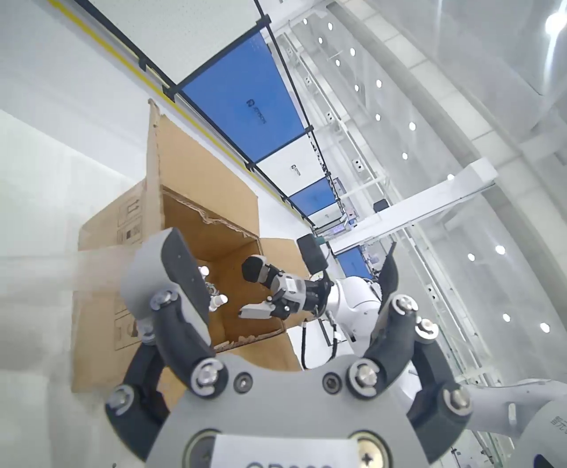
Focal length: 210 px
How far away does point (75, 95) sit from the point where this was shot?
1.06 metres
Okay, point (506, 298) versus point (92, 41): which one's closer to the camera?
point (92, 41)
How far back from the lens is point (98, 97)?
1.20 metres
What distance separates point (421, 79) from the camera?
4.66 metres
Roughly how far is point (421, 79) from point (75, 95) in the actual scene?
6.25 metres
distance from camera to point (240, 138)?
2.67 metres
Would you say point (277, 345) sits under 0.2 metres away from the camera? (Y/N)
N
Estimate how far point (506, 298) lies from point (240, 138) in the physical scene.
6.95 metres
